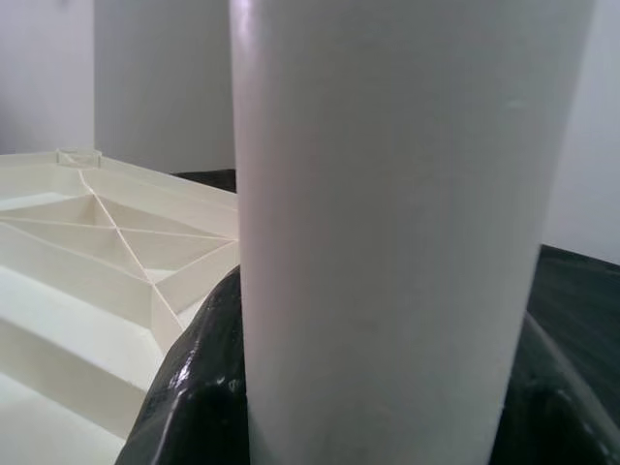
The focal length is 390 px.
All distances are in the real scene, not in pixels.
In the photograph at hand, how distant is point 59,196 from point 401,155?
0.412 m

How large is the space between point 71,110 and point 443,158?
100.9 centimetres

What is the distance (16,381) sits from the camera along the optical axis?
18.2 centimetres

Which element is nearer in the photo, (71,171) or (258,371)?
(258,371)

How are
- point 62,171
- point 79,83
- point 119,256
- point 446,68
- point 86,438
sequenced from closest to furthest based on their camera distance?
point 446,68
point 86,438
point 119,256
point 62,171
point 79,83

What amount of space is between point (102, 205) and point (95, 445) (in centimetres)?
25.7

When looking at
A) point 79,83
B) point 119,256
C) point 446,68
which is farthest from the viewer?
point 79,83

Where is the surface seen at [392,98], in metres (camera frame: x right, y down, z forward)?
(0.010, -0.015, 0.046)

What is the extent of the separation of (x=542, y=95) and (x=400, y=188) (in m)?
0.022

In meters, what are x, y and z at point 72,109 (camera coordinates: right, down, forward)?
(-0.526, -0.262, 0.856)

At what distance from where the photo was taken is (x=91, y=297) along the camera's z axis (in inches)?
9.87

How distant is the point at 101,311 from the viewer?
0.240 meters

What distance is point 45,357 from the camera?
0.632 ft

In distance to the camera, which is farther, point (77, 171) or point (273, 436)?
point (77, 171)

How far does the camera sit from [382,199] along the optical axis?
5.0 centimetres

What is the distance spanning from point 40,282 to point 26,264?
18 millimetres

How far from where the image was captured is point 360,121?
47 millimetres

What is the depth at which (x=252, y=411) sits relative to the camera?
0.190 ft

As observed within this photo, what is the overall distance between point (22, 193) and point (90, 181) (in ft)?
0.195

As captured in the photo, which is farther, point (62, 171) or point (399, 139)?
point (62, 171)

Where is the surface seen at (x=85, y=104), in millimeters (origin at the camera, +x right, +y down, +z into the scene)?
(-482, -267, 832)

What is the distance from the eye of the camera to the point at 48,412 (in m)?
0.168

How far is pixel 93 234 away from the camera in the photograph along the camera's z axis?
0.305 metres
